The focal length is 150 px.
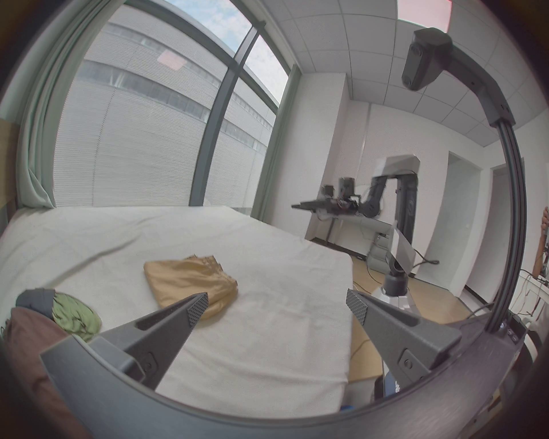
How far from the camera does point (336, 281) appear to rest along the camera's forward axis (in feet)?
2.26

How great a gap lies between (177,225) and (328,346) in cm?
92.6

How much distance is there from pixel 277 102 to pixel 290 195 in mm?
1567

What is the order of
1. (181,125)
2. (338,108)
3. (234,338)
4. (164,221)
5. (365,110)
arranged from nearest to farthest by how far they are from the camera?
(234,338), (164,221), (181,125), (338,108), (365,110)

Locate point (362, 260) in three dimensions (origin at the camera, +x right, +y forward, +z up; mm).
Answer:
(1627, 2423, -735)

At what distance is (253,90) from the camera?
1.58 m

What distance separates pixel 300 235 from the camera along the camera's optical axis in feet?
7.17

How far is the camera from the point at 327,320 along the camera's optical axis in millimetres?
417

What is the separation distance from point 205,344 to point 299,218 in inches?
79.38

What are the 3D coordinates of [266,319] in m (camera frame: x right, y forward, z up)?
(-0.022, 0.374, -0.284)

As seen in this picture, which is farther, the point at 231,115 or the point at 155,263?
the point at 231,115

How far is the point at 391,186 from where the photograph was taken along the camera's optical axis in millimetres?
2085

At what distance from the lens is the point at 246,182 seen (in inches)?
78.75

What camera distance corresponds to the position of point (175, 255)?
1.703 ft

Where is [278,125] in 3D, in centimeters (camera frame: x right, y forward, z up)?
(5.8, 197.9, 140.6)

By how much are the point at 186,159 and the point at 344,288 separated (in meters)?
1.63

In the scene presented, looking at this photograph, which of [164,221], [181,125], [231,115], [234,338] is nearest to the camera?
[234,338]

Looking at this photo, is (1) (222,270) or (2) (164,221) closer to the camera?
(1) (222,270)

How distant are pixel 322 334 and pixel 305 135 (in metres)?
2.33

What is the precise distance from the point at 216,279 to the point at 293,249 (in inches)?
24.81

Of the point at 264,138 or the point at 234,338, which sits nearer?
the point at 234,338

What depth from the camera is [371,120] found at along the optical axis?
215.8cm

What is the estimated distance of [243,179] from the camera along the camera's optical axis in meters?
1.93
